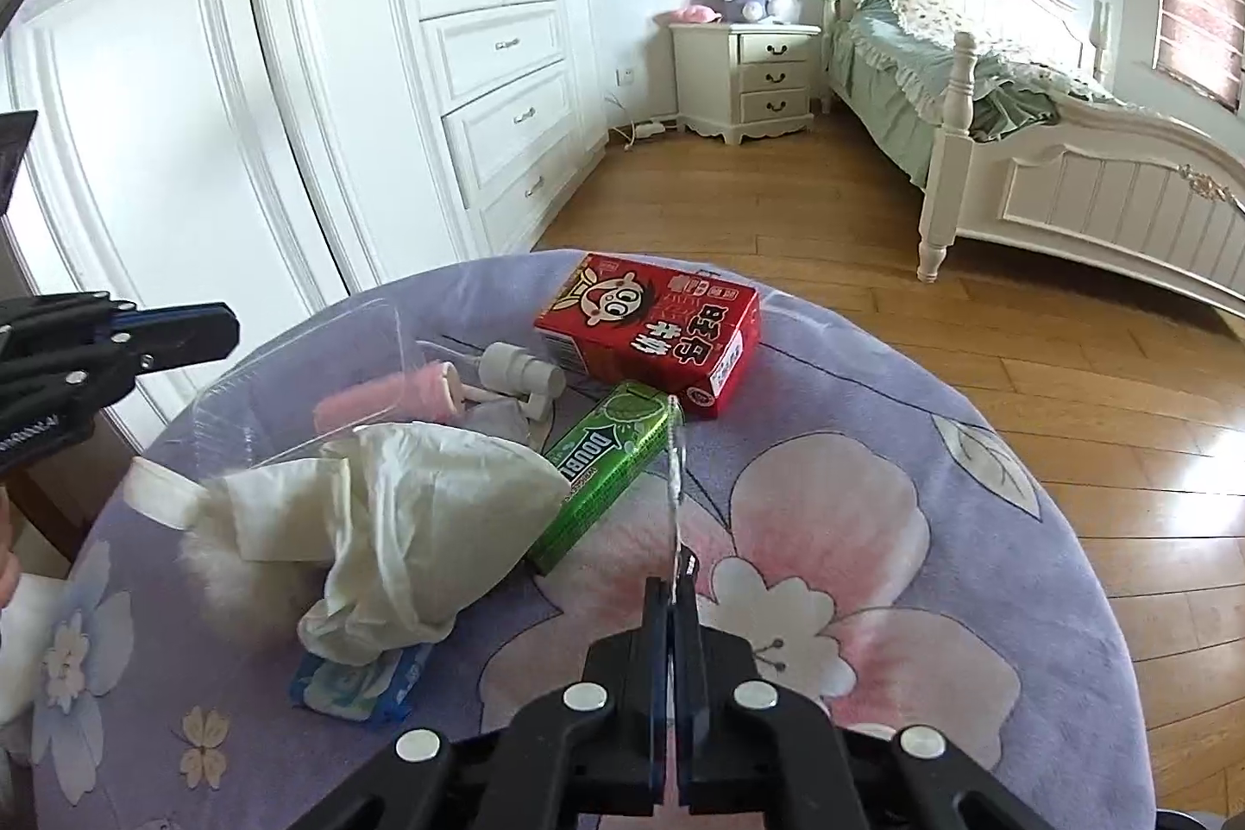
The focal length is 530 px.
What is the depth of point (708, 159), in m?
1.980
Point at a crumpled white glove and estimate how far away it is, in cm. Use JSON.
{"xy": [398, 518], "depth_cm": 13.5}
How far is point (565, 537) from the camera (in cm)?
17.9
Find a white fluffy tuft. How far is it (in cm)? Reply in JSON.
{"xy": [225, 579], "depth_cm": 12.8}
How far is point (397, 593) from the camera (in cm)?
12.8
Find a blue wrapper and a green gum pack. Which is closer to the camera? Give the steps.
Blue wrapper: at (359, 682), depth: about 12.9 cm
Green gum pack: at (609, 458), depth: about 18.7 cm
Depths: 12.9 < 18.7
Closer to the camera: blue wrapper
